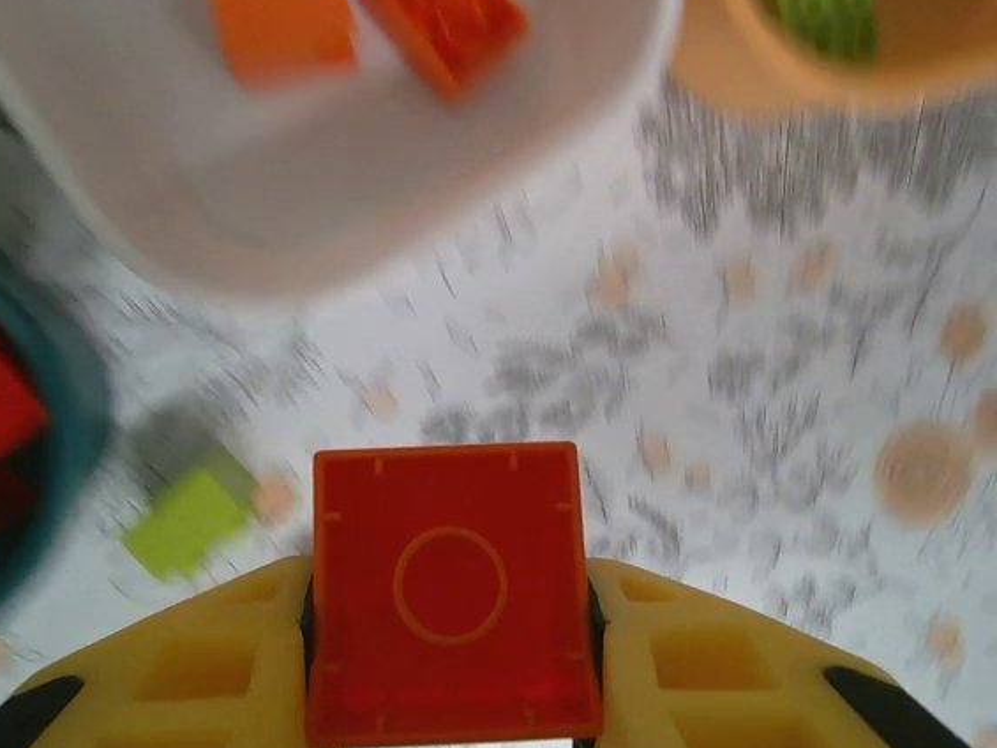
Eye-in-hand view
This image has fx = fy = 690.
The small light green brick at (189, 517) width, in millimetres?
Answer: Roughly 22 millimetres.
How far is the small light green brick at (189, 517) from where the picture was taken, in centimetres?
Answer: 19.6 centimetres from the camera.
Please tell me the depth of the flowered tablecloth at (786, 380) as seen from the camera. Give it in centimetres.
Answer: About 24.9 centimetres.
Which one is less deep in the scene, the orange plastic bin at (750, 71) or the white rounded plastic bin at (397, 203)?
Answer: That's the orange plastic bin.
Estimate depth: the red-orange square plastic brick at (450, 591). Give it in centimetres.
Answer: I'd estimate 7.4 centimetres.
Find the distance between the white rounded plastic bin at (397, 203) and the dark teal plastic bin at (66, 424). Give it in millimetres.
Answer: Around 120 millimetres, point to point.
